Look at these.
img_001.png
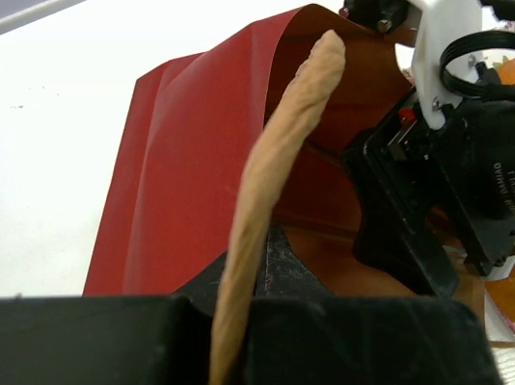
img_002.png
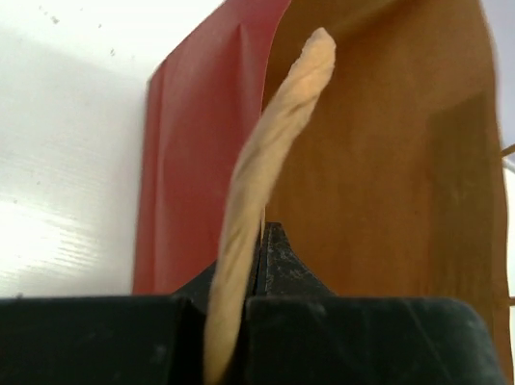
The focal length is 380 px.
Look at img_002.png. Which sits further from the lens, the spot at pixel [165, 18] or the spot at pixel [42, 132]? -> spot at pixel [165, 18]
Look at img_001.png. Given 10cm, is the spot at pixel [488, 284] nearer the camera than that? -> No.
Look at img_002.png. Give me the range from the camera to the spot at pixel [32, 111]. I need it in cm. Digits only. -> 33
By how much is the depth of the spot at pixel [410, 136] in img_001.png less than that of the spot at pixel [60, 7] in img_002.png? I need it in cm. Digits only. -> 20
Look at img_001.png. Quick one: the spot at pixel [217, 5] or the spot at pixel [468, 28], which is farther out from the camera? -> spot at pixel [217, 5]
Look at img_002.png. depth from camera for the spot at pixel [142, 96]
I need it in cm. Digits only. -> 37
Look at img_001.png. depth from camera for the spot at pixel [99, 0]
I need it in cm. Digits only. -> 53
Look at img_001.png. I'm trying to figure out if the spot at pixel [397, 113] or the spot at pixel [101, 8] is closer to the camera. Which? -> spot at pixel [397, 113]
